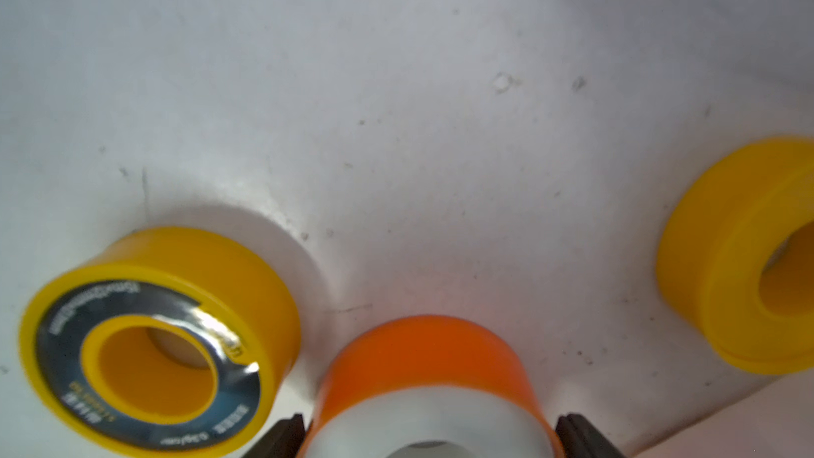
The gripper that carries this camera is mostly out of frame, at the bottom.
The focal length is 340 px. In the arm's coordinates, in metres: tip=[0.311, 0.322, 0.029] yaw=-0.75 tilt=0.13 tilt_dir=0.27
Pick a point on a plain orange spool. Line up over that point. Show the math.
Plain orange spool: pixel (430, 349)
Where the gripper would land: (425, 395)
Gap right in the picture ≈ 0.000 m
Gap up in the picture ≈ 0.028 m
Picture right, in the arm's axes = (cos(yaw), sin(yaw)) = (cos(-0.75), sin(-0.75)) = (0.732, -0.682)
Picture up, in the arm's axes = (-sin(yaw), cos(yaw)) = (0.682, 0.732)
Move = gap right * picture right + gap up * picture up = 0.000 * (0.732, -0.682) + 0.028 * (0.682, 0.732) = (0.019, 0.020) m
Target = tip + move = (0.311, 0.322) + (0.019, 0.020) = (0.330, 0.342) m
Length of the move = sqrt(0.019^2 + 0.020^2) = 0.028 m
Lined up already (within 0.02 m)? 0.028 >= 0.02, so no
